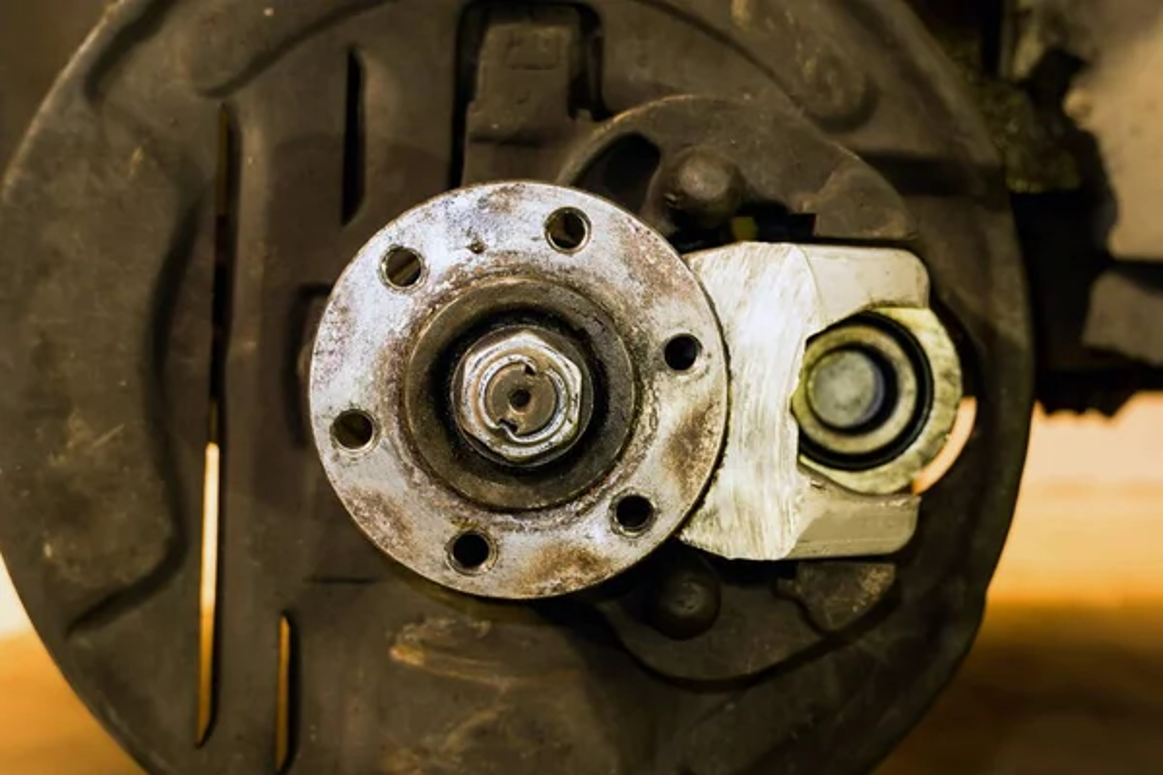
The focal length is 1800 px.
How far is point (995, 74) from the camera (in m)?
0.740
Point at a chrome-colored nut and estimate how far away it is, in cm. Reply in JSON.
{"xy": [520, 398], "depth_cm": 58.9}
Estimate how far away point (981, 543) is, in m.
0.667
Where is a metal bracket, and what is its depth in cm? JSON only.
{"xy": [770, 382], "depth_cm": 61.1}
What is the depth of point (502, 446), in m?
0.596
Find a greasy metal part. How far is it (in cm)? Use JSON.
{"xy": [404, 326], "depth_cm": 60.5}
